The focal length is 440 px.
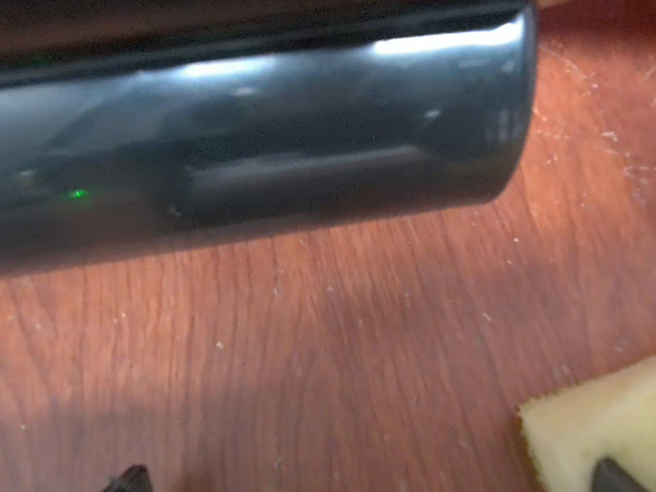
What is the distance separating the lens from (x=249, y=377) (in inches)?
4.55

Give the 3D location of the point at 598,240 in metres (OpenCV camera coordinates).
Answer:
(0.077, -0.001, 0.116)

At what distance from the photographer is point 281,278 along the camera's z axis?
0.123m

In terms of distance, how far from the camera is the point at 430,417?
10.6cm

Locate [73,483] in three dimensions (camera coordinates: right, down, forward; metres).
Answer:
(-0.060, 0.053, 0.114)

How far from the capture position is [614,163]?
0.123 metres

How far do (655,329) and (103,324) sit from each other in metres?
0.146

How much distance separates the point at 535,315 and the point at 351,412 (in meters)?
0.053

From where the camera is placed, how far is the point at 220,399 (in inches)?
4.53

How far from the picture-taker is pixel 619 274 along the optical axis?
113 millimetres

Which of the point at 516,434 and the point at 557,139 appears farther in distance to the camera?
the point at 557,139

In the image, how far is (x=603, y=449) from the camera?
8.6cm

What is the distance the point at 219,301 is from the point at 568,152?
110 millimetres

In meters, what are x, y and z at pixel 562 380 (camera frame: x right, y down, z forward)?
(0.059, 0.031, 0.105)

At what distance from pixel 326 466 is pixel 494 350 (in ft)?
0.161

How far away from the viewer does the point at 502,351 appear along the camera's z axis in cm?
10.9

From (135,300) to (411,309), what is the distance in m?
0.075

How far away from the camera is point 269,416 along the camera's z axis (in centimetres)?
11.2

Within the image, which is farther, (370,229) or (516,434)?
(370,229)

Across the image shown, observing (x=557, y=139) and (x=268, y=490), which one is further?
(x=557, y=139)

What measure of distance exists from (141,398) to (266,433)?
1.32 inches
